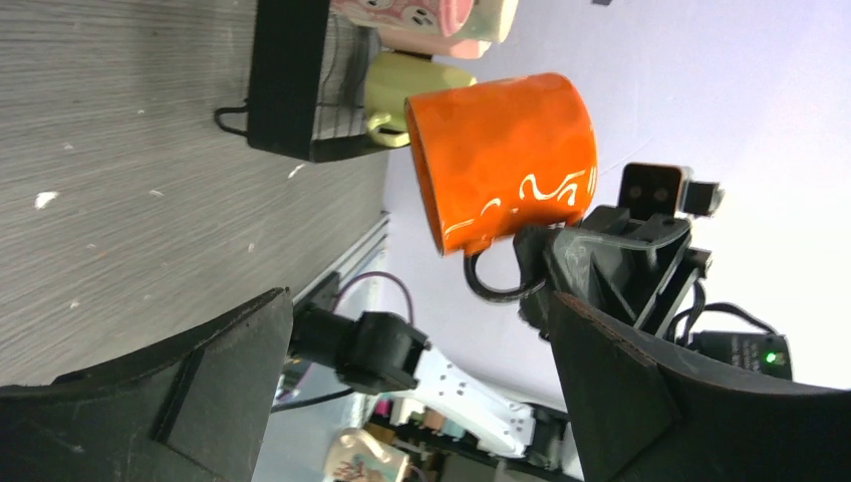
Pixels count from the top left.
To bring the camera into contact with one of the orange mug or the cup, which needs less travel?

The orange mug.

If rows were numbered upward starting from the bottom edge, which of the cup or the orange mug would be in a lower-numbered row?

The orange mug.

